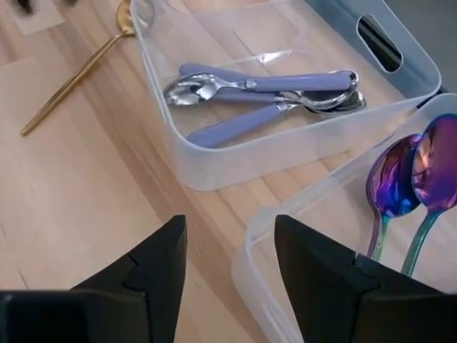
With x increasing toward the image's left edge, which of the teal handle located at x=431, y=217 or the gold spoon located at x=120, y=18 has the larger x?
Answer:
The gold spoon
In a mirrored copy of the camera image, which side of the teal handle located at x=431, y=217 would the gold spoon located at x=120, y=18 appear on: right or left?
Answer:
Right
